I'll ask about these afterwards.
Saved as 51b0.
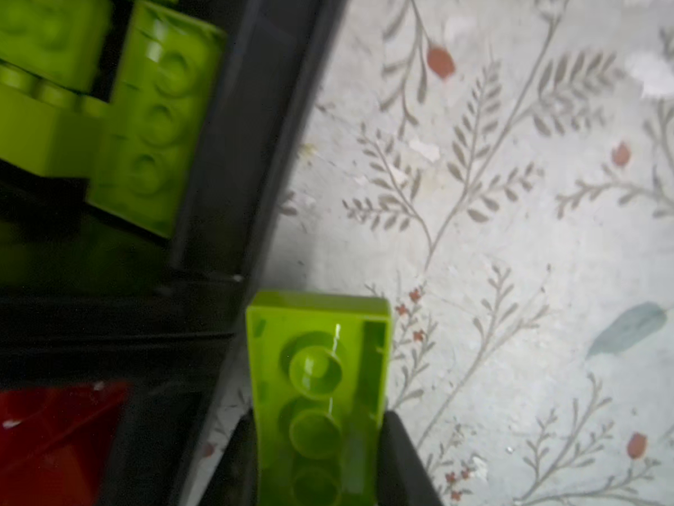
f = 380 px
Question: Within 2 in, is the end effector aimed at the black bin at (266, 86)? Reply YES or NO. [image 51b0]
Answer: NO.

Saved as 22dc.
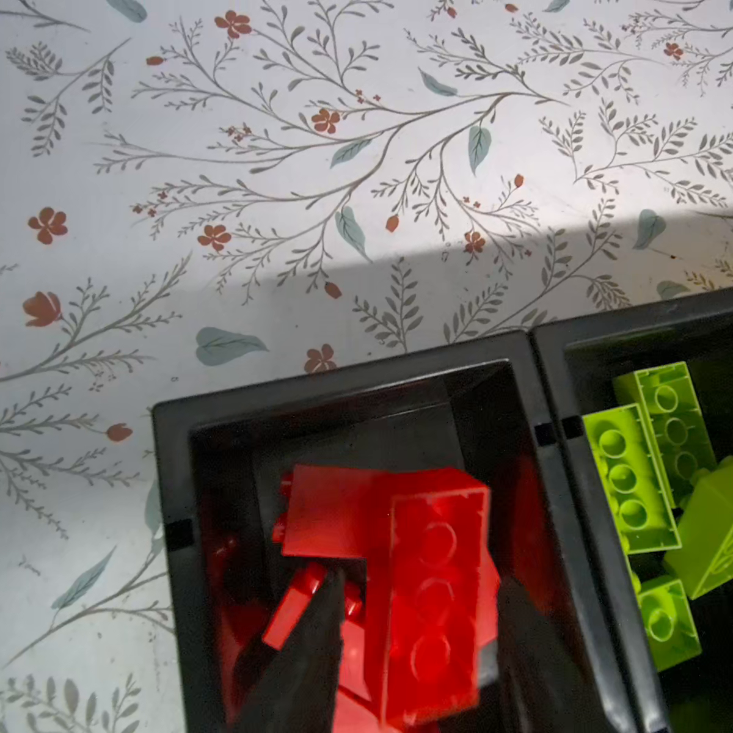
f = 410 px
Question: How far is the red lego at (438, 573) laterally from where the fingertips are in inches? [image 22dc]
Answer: right 0.3

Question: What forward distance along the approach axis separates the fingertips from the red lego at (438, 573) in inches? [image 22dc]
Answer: 1.2

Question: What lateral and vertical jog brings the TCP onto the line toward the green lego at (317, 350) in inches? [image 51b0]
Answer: right 0.0, up 1.0

